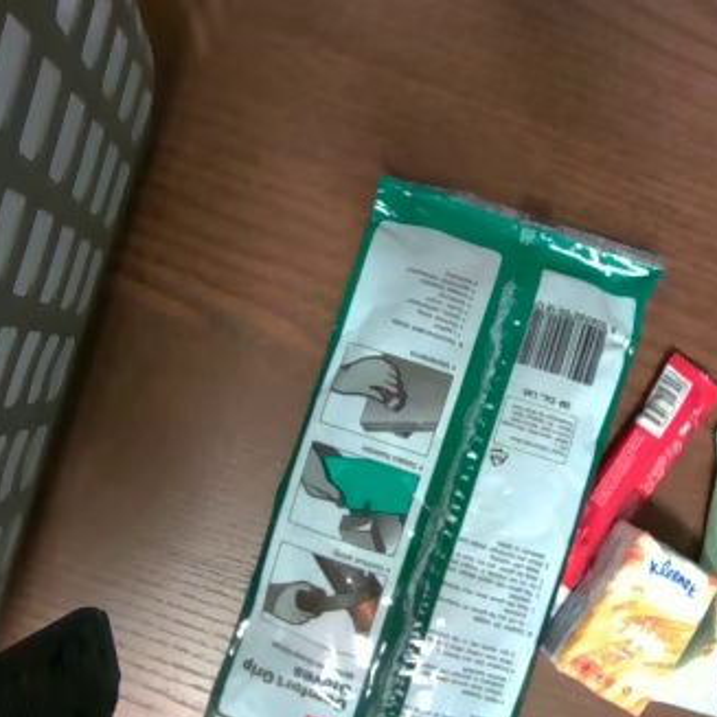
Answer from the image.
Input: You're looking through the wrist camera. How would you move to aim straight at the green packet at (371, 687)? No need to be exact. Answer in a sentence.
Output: The horizontal and vertical correction to target the green packet at (371, 687) is 21 millimetres left and 186 millimetres down.
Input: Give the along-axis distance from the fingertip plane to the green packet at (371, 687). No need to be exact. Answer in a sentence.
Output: Along the gripper's pointing direction, the green packet at (371, 687) lies ahead of the fingertips by 158 millimetres.
